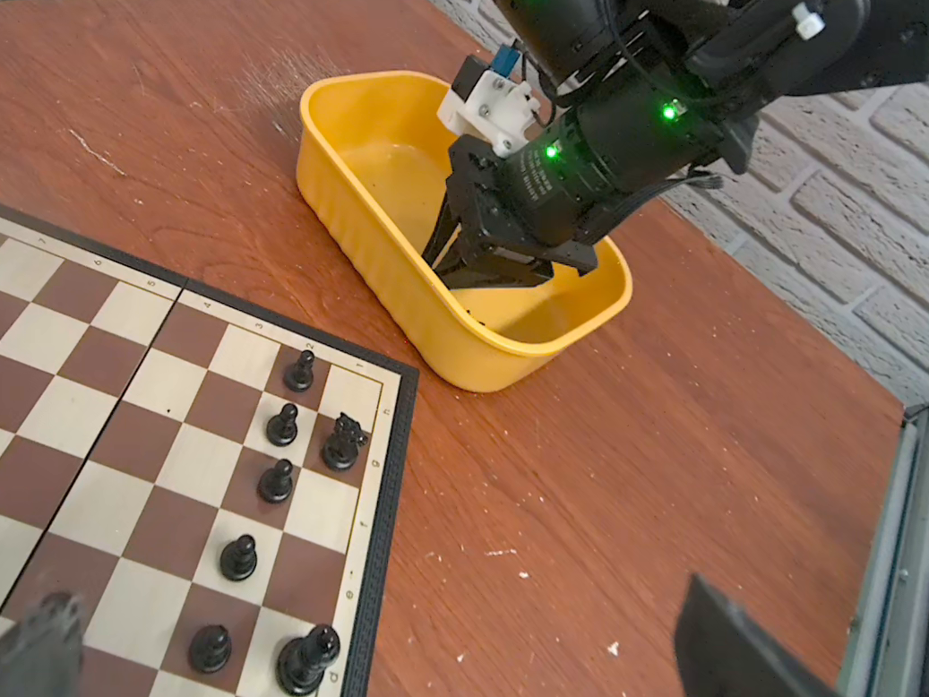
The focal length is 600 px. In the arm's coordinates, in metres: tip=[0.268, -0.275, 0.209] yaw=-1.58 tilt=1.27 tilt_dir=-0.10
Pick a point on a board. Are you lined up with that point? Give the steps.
Board: pixel (89, 453)
Going straight down, the gripper lands: below the image
Error right in the image ≈ -0.083 m
Error up in the image ≈ 0.114 m
Image right, in the arm's axes = (cos(yaw), sin(yaw)) = (cos(-1.58), sin(-1.58)) = (-0.009, -1.000)
Image up, in the arm's axes = (-sin(yaw), cos(yaw)) = (1.000, -0.009)
Move = error right * image right + error up * image up = -0.083 * (-0.009, -1.000) + 0.114 * (1.000, -0.009) = (0.115, 0.082) m
New position = tip + move = (0.268, -0.275) + (0.115, 0.082) = (0.383, -0.193) m
Length of the move = sqrt(0.115^2 + 0.082^2) = 0.141 m
Lined up (within 0.02 m)? 0.141 >= 0.02, so no
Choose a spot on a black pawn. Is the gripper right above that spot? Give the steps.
Black pawn: pixel (238, 557)
Going straight down, the gripper lands: below the image
Error right in the image ≈ -0.010 m
Error up in the image ≈ 0.073 m
Image right, in the arm's axes = (cos(yaw), sin(yaw)) = (cos(-1.58), sin(-1.58)) = (-0.009, -1.000)
Image up, in the arm's axes = (-sin(yaw), cos(yaw)) = (1.000, -0.009)
Move = error right * image right + error up * image up = -0.010 * (-0.009, -1.000) + 0.073 * (1.000, -0.009) = (0.073, 0.009) m
New position = tip + move = (0.268, -0.275) + (0.073, 0.009) = (0.341, -0.266) m
Length of the move = sqrt(0.073^2 + 0.009^2) = 0.074 m
Lined up (within 0.02 m)? 0.074 >= 0.02, so no
